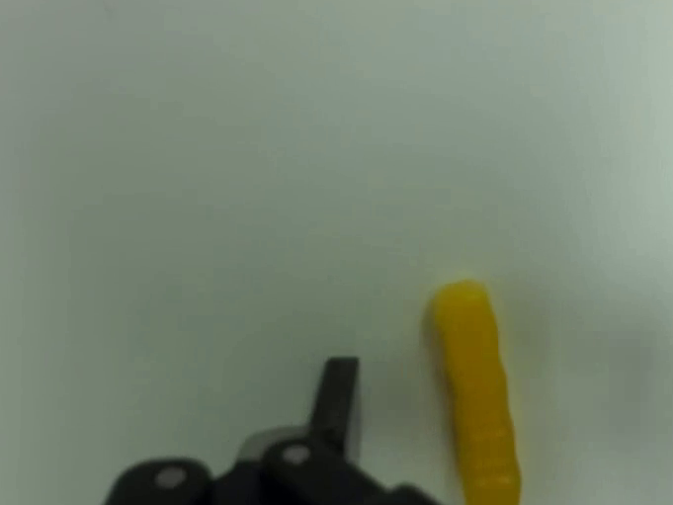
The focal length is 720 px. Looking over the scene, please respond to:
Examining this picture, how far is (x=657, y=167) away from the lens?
0.478 feet

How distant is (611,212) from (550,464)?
0.059 metres

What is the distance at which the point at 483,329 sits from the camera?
15.1 cm

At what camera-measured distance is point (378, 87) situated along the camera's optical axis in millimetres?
151

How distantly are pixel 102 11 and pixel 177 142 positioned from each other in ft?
0.097

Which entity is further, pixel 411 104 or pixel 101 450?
pixel 101 450

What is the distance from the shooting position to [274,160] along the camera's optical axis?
0.157m

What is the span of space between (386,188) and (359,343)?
0.114 ft

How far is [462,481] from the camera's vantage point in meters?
0.157

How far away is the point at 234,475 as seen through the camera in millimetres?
119

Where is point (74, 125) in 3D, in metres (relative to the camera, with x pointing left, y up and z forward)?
(0.055, 0.027, 0.161)

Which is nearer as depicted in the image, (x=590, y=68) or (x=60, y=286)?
(x=590, y=68)

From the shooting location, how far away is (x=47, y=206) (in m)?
0.165

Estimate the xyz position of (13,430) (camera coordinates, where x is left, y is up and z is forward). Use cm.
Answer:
(7.5, -4.2, 17.5)

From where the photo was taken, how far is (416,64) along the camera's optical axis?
149mm

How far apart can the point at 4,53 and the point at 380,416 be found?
111 mm

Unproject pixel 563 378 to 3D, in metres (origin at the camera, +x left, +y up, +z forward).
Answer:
(-0.050, -0.028, 0.156)

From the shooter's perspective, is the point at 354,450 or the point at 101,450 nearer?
the point at 354,450

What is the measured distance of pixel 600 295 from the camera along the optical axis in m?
0.152

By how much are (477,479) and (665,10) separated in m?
0.104
